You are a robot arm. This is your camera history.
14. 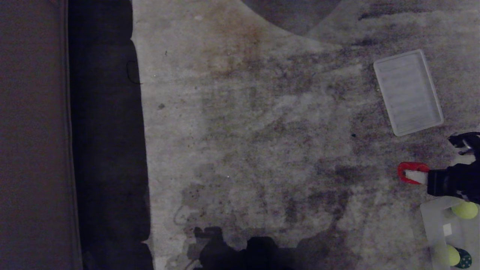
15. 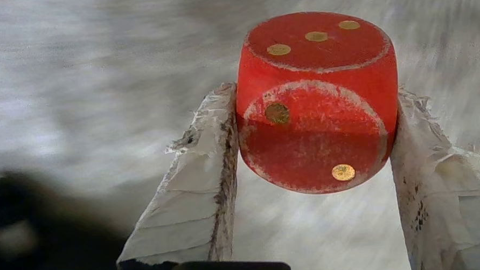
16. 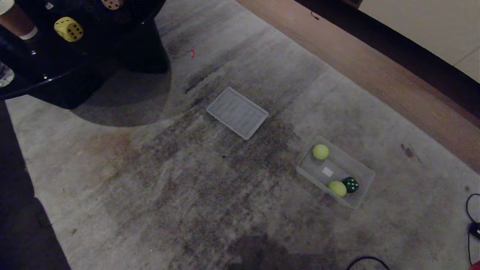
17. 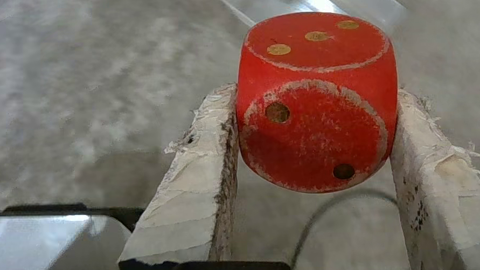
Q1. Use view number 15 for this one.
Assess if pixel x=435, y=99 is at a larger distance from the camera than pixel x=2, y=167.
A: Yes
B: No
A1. B

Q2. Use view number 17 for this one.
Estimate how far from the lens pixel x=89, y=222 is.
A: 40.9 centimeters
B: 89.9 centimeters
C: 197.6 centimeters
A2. A

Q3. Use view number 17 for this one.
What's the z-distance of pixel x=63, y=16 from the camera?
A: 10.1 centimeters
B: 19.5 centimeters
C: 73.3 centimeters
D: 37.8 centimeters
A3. C

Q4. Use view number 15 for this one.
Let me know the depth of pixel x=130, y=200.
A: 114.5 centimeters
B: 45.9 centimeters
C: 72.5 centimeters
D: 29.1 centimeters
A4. B

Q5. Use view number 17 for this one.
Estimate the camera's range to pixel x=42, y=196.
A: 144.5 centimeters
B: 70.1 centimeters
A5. B

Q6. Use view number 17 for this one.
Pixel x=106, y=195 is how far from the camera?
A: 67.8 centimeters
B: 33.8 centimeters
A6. A

